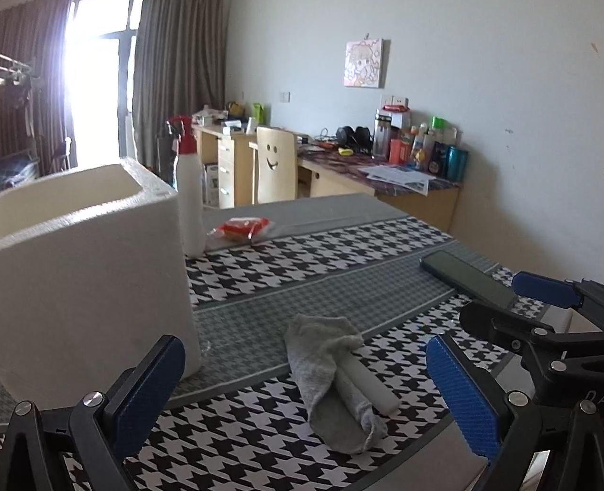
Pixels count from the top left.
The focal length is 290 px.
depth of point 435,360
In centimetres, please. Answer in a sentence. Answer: The distance between the lens and point 435,360 is 9.7 cm.
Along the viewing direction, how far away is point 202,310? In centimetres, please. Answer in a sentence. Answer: The distance between the lens and point 202,310 is 30.8 cm.
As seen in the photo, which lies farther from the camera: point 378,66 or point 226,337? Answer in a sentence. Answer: Of the two, point 378,66 and point 226,337, the farther is point 378,66.
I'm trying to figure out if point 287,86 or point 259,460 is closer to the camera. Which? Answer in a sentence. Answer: Of point 287,86 and point 259,460, the shallower in depth is point 259,460.
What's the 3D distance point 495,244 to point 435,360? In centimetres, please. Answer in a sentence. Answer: Between point 495,244 and point 435,360, the distance is 122.1 cm.
